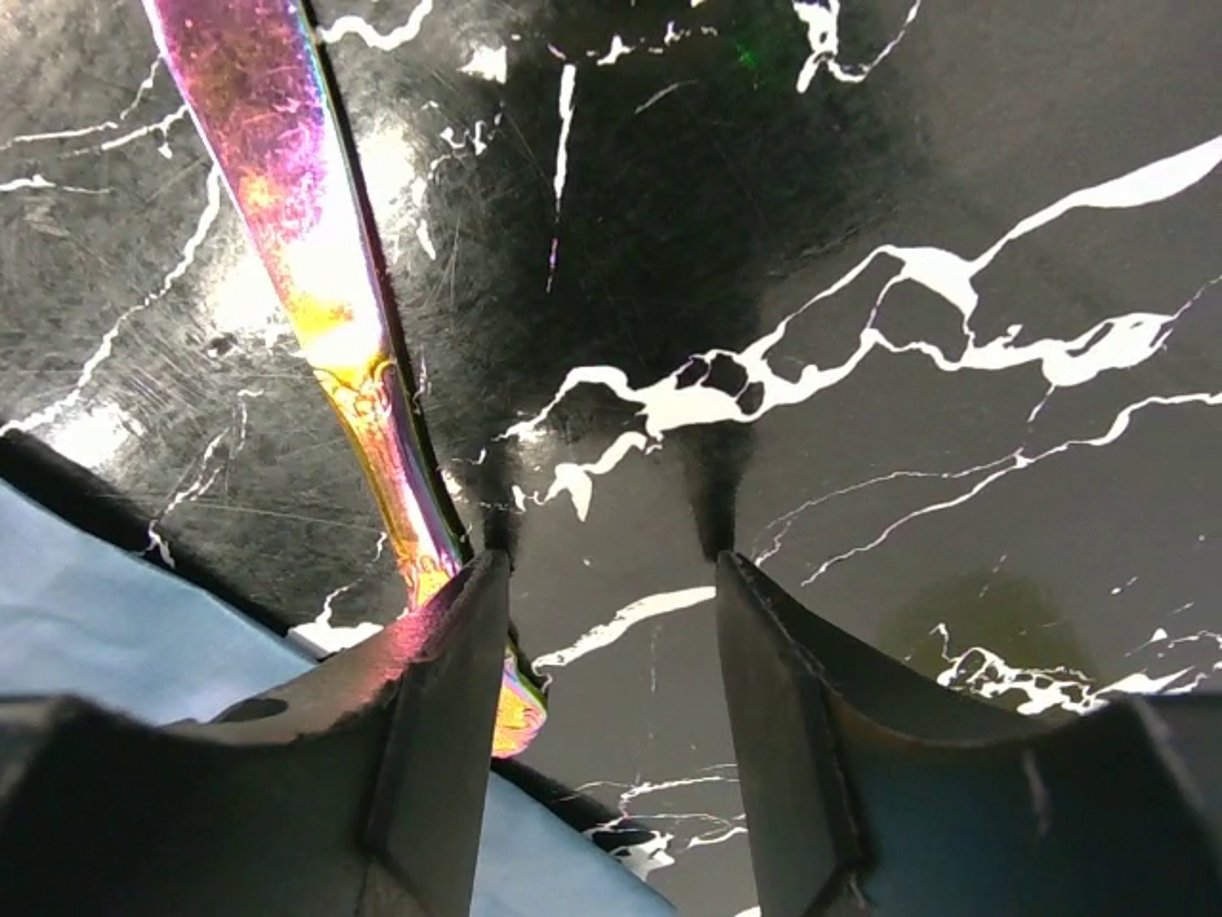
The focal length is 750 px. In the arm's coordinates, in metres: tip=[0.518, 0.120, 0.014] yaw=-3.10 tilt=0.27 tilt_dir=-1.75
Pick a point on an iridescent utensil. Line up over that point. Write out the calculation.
Iridescent utensil: at (239, 56)
Where the gripper would land: (608, 555)
Gap right in the picture ≈ -0.046 m
Gap up in the picture ≈ 0.090 m
Picture right, in the arm's axes = (cos(yaw), sin(yaw)) = (cos(-3.10), sin(-3.10)) = (-0.999, -0.042)
Picture up, in the arm's axes = (-sin(yaw), cos(yaw)) = (0.042, -0.999)
Move = gap right × picture right + gap up × picture up = -0.046 × (-0.999, -0.042) + 0.090 × (0.042, -0.999) = (0.050, -0.088) m
New position = tip + move = (0.518, 0.120) + (0.050, -0.088) = (0.568, 0.032) m
Distance to move = √(0.050² + (-0.088)²) = 0.101 m
Lined up to begin with (within 0.02 m)? 0.101 ≥ 0.02, so no
